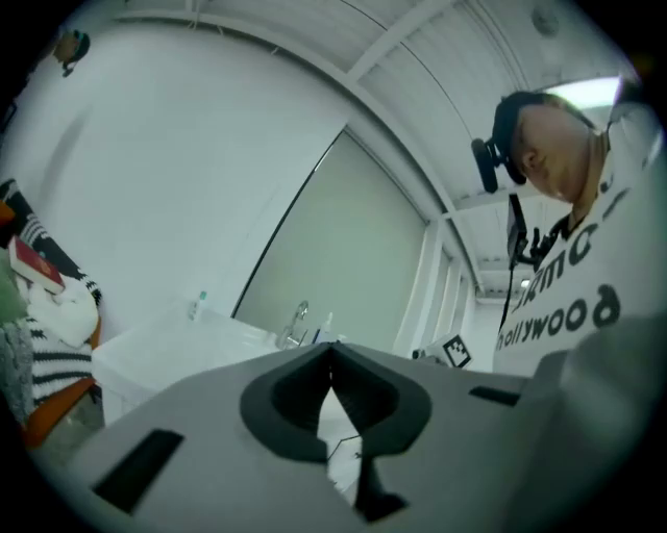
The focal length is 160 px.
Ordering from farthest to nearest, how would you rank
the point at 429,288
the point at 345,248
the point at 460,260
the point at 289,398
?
the point at 460,260 > the point at 429,288 > the point at 345,248 > the point at 289,398

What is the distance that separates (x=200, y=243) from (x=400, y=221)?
1680mm

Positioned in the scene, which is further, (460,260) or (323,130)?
(460,260)

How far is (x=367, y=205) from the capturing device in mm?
1298

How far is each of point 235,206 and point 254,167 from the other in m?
0.240

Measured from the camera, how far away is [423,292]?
1552 millimetres

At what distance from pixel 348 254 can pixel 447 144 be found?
1.543 meters

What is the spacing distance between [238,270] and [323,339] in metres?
0.526

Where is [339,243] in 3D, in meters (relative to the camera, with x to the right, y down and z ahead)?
(0.061, -0.169, 1.141)

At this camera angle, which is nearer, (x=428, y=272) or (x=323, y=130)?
(x=323, y=130)

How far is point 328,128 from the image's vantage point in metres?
0.918

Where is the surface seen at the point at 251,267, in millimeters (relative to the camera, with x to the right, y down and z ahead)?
(-362, 5, 676)

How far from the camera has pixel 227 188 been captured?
0.614 m

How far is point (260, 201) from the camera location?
2.283 feet

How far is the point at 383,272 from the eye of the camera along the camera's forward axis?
1390 mm

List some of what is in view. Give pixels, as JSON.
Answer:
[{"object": "sink", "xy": [172, 337]}]

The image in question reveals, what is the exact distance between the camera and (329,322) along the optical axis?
778 millimetres

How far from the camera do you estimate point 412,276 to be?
1.658 m
